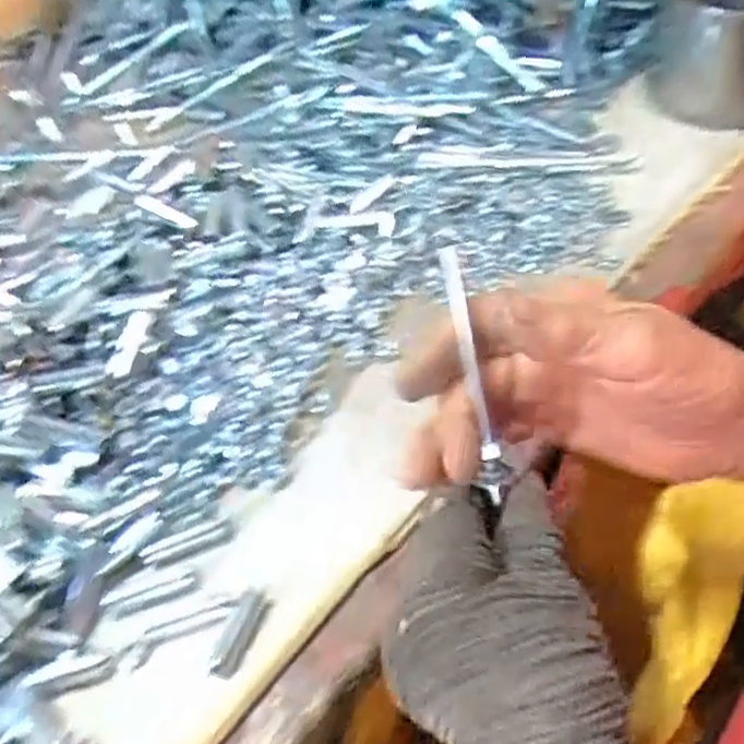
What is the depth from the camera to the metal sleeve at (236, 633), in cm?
35.8
